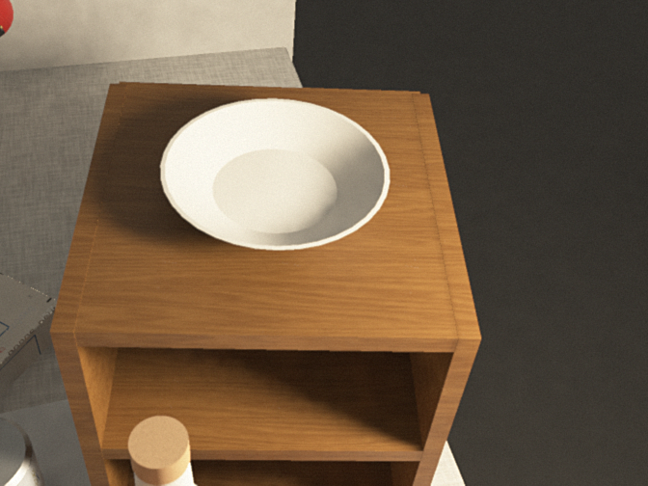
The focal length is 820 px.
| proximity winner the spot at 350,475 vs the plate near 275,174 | The plate near 275,174. |
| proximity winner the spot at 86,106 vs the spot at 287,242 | The spot at 287,242. |
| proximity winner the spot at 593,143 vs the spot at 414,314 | The spot at 414,314. |
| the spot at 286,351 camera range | 25 inches. |
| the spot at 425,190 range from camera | 23 inches. |
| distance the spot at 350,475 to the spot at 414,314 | 11 inches. |
